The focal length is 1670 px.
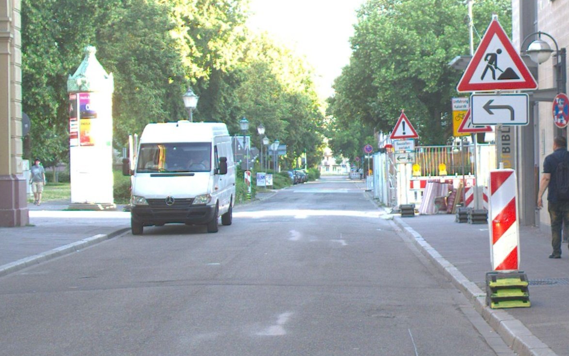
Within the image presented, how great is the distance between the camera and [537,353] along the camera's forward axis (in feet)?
43.4

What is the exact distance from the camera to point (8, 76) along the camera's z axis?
1488 inches

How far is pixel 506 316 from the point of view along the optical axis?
16.3 metres

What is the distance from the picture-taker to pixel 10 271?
78.4 feet

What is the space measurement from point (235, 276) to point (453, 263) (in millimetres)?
4714

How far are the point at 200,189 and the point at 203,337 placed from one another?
71.6 ft

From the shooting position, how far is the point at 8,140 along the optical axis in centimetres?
3786

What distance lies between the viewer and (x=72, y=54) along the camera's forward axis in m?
74.8

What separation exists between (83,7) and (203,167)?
38.6 metres

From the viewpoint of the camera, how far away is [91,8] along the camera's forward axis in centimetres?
7524

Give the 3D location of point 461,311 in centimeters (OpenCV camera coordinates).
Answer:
(187, 140, 1755)

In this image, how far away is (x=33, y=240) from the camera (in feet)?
104

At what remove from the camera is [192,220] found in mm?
36941

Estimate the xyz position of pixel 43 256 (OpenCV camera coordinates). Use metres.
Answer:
(-3.90, 1.26, 27.09)

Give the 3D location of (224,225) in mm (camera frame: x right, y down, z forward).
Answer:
(-1306, 1040, 36685)
